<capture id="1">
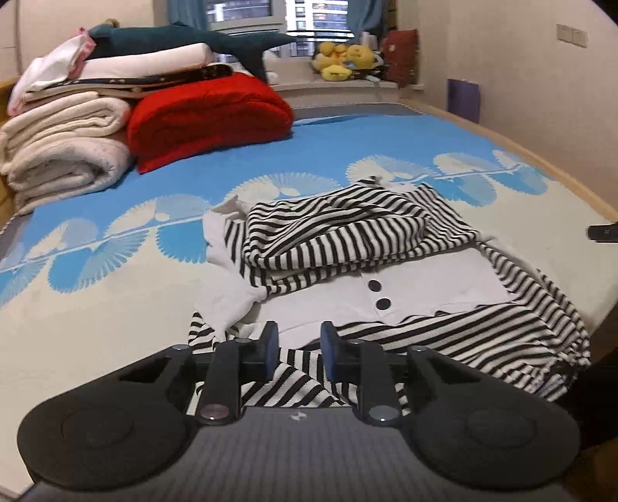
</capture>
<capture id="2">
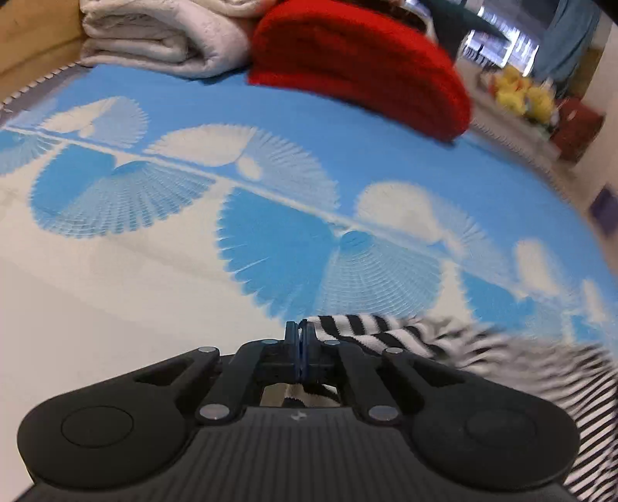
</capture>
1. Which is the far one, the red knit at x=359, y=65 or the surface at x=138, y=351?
the red knit at x=359, y=65
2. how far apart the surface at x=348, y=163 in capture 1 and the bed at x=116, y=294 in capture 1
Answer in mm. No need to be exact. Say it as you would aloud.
six hundred fifty-seven millimetres
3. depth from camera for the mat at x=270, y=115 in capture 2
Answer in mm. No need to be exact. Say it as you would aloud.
four hundred eighty-three millimetres
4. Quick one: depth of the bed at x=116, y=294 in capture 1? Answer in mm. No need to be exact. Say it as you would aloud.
four hundred seventeen millimetres
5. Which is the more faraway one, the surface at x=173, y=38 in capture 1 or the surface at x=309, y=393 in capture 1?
the surface at x=173, y=38 in capture 1
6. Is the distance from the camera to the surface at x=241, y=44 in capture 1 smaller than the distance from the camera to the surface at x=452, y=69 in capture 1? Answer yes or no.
yes
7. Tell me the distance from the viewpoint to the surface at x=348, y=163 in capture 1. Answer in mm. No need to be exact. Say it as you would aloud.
seven hundred seventy millimetres
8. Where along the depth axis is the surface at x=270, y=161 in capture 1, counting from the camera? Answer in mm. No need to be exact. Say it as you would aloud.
eight hundred fourteen millimetres
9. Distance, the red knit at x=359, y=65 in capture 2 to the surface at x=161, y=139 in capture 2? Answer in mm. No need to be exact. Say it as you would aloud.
four hundred fifty-eight millimetres
